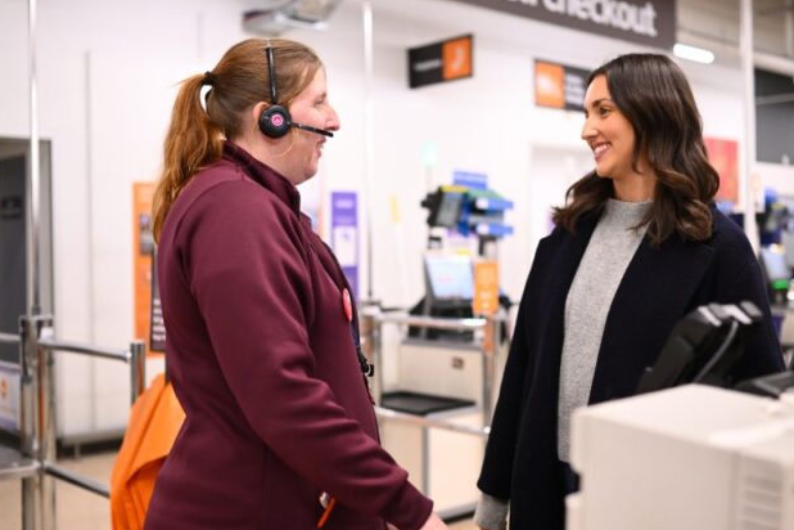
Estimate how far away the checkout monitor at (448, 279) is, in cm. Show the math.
Edges: (457, 253), (457, 316)
True size ≈ 37.1 cm
Size in pixels = 316 - 253 = 63 px
Focal length ≈ 900 px
Depth = focal length × true size / size in pixels = 900 × 37.1 / 63 = 530.0 cm
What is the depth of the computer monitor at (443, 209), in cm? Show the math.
Edges: (421, 204), (462, 204)
True size ≈ 26.6 cm
Size in pixels = 462 - 421 = 41 px
Depth = focal length × true size / size in pixels = 900 × 26.6 / 41 = 583.9 cm
